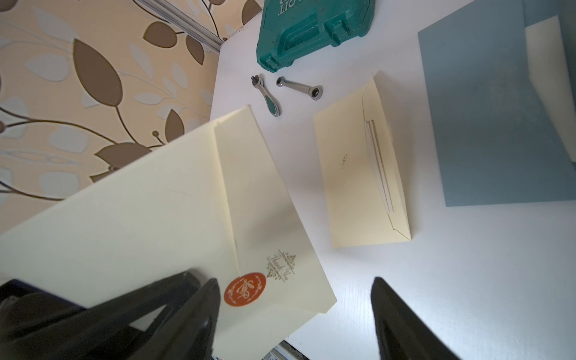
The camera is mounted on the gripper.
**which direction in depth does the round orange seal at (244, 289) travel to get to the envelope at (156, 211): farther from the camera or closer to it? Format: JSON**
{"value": "closer"}

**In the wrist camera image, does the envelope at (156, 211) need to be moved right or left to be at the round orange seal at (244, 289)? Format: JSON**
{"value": "right"}

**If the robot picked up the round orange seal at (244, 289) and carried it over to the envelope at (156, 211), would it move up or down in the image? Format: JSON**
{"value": "up"}

